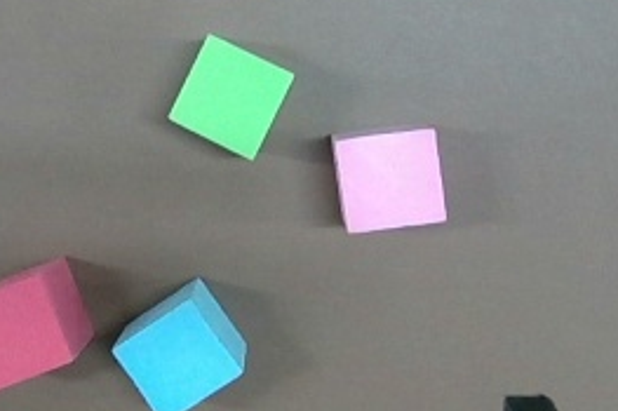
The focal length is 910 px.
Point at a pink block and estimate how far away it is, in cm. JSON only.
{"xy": [24, 325], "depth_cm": 56.7}
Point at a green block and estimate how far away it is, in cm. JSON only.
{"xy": [233, 90], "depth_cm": 56.5}
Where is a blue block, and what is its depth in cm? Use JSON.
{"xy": [182, 348], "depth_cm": 56.5}
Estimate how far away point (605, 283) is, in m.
0.623
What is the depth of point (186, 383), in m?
0.565
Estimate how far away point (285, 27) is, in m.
0.624
